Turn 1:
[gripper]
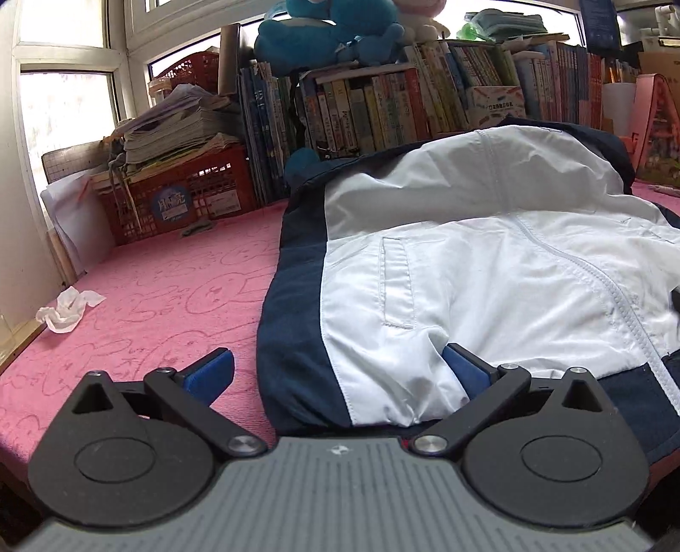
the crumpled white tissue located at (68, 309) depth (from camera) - 29.2 centimeters
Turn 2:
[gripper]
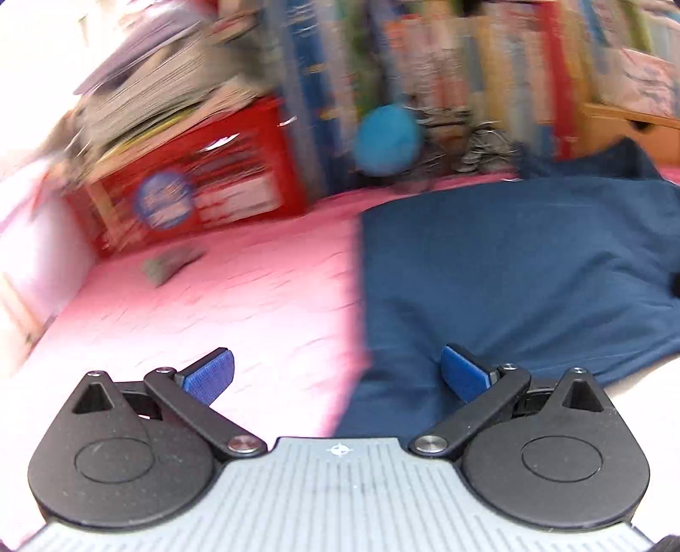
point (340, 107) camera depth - 31.6 centimeters
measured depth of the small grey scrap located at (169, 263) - 30.0 centimeters
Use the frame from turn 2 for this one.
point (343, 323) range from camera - 17.6 centimeters
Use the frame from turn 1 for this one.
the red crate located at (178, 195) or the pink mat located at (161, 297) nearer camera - the pink mat
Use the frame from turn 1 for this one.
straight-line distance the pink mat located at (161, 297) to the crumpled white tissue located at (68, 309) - 15.4 centimeters
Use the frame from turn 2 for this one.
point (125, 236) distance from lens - 40.2 centimeters
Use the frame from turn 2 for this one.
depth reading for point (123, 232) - 39.9 centimeters
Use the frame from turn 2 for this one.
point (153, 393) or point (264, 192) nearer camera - point (153, 393)
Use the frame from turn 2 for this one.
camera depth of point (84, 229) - 38.7 centimeters
